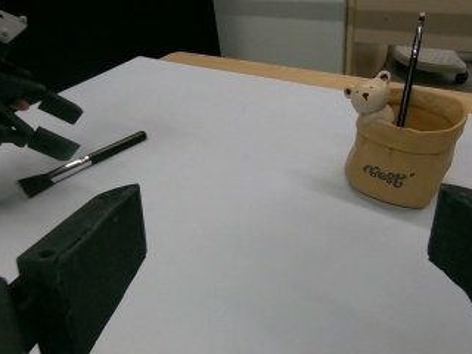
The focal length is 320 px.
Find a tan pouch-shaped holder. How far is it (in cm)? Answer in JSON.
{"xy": [404, 151], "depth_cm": 23.3}
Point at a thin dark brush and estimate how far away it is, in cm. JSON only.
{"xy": [410, 70], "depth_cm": 26.2}
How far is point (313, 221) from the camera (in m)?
0.27
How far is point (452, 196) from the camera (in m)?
0.09
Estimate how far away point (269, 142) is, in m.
0.37
